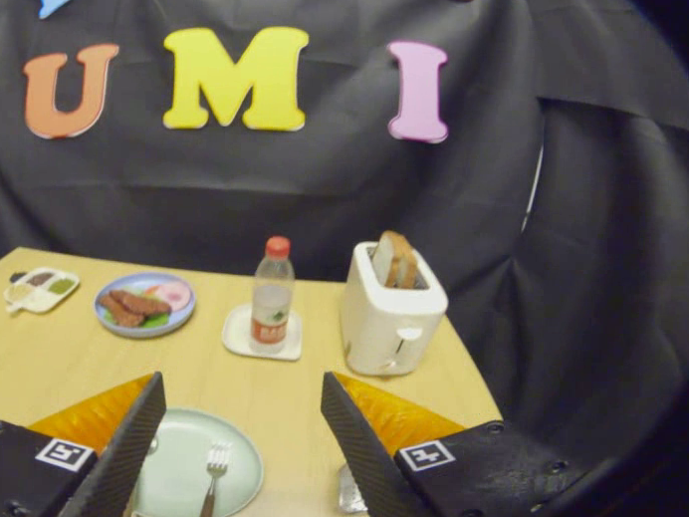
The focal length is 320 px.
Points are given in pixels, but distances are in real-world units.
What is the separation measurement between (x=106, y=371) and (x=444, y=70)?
41.23 inches

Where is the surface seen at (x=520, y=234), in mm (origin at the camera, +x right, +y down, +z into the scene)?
(568, -70, 898)

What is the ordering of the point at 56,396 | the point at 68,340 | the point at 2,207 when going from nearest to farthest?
the point at 56,396 < the point at 68,340 < the point at 2,207

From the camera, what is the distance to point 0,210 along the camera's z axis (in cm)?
54.6

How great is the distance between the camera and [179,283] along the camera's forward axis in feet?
1.940

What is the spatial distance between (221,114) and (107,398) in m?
0.737

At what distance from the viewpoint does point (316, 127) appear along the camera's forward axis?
69.6 centimetres

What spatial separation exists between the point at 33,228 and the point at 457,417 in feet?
3.964

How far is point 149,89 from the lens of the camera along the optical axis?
0.566m

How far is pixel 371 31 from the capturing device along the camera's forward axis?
61.5cm

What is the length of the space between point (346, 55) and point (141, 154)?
1.935ft

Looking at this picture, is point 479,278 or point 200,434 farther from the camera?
point 479,278

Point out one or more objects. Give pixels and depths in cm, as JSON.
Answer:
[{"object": "coaster", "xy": [241, 340], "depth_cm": 51.4}, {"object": "pale green plate", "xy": [181, 469], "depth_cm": 26.4}]

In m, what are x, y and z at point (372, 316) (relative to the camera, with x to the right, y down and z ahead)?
(0.043, 0.093, 0.449)

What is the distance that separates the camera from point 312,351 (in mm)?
531

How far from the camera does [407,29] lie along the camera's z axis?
625 mm

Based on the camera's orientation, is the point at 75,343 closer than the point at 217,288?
Yes

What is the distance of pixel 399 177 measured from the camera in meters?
0.781
